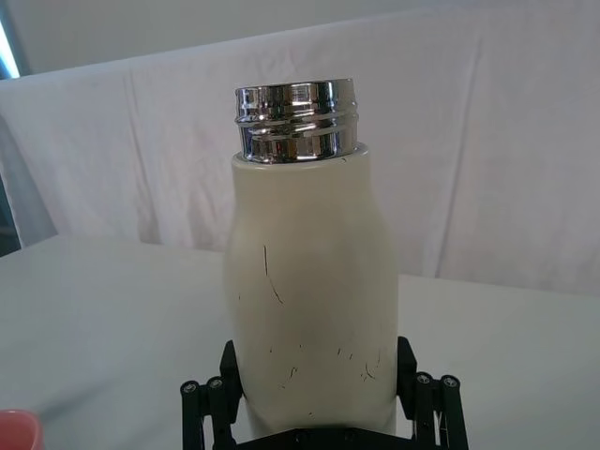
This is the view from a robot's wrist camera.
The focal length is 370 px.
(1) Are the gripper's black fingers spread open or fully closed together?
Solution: spread open, around an object
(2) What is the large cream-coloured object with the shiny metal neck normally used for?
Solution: holding drinks
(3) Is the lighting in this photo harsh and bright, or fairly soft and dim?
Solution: fairly soft and dim
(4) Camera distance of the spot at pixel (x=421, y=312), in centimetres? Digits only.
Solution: 39.5
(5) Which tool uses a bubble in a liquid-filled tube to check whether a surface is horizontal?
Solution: a spirit level
